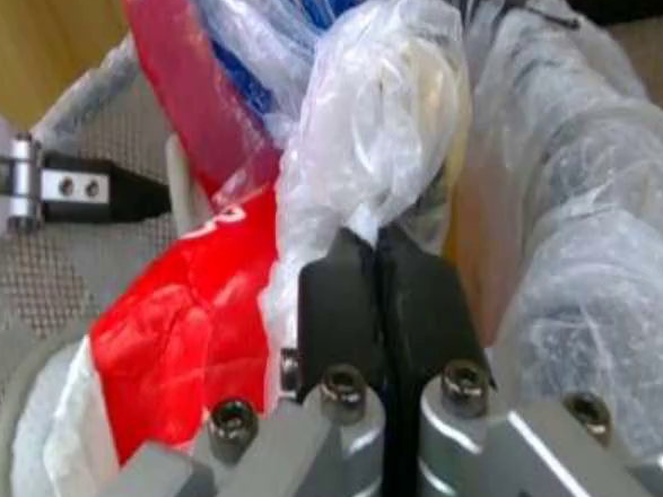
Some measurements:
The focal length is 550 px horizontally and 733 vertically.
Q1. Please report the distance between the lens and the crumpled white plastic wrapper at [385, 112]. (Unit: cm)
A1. 13.6 centimetres

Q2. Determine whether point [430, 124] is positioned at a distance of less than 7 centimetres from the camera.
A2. No

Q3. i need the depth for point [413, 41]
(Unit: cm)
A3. 14.0 centimetres

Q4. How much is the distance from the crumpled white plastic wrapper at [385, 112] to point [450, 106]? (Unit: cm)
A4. 1.8 centimetres

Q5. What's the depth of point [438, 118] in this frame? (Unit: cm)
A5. 14.1 centimetres

